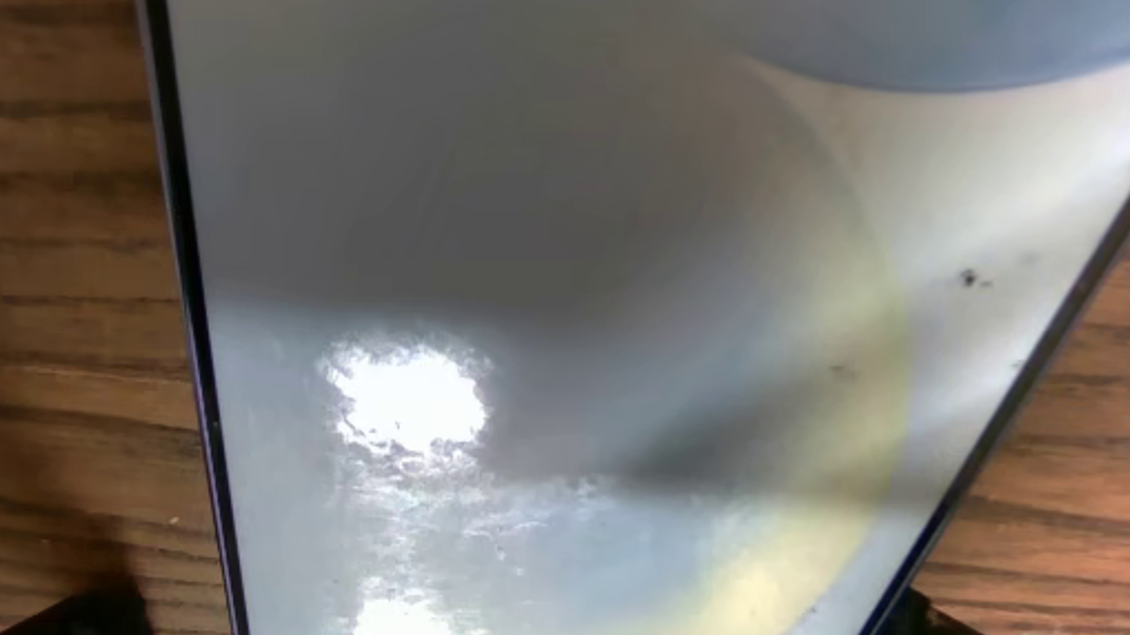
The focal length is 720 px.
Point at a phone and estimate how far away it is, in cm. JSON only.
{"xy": [649, 243], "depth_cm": 6.5}
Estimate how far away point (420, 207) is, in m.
0.063
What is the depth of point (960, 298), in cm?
6.8
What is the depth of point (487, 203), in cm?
6.3
